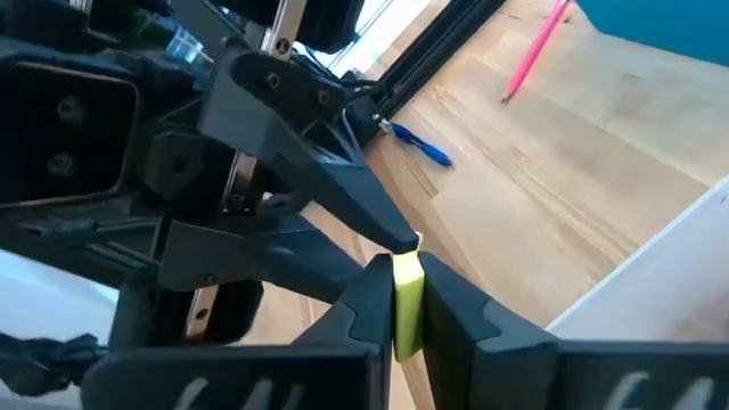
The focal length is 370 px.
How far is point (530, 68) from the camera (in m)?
0.34
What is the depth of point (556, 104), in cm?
30.0
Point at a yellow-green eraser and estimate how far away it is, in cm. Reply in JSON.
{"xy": [408, 272], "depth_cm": 9.0}
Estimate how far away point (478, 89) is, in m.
0.38
